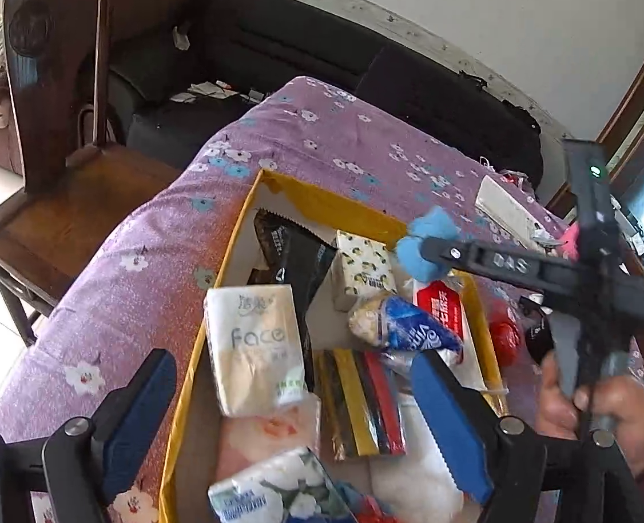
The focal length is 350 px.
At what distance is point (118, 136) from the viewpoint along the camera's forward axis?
3.504 ft

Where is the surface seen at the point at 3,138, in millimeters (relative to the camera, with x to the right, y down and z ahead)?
(-1239, -486, 888)

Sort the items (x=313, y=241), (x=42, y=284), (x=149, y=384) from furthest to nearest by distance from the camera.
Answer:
(x=42, y=284), (x=313, y=241), (x=149, y=384)

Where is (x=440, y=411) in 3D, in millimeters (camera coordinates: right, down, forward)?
(35, 43, 92)

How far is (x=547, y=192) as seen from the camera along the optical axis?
6.061 feet

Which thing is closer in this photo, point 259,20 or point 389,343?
point 389,343

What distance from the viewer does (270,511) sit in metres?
0.121

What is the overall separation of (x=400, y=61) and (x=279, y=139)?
1272mm

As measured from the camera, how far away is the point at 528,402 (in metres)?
0.314

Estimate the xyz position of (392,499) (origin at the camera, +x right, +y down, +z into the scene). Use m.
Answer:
(0.045, 0.144, 0.175)

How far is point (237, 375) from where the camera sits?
16.0 centimetres

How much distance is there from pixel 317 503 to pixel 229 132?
0.394 m

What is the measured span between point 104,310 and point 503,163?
177.5 centimetres

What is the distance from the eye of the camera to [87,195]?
583mm

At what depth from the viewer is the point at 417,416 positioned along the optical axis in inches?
8.88

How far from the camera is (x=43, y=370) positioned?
148 mm

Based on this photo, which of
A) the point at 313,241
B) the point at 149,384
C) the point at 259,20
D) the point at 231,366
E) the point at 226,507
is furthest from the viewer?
the point at 259,20

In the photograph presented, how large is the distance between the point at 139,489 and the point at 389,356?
0.181 meters

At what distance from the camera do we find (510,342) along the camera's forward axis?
1.020 ft

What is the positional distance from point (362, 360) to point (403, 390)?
38 mm

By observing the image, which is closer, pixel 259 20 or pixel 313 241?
pixel 313 241

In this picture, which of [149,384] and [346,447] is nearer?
[149,384]

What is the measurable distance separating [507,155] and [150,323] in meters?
1.767
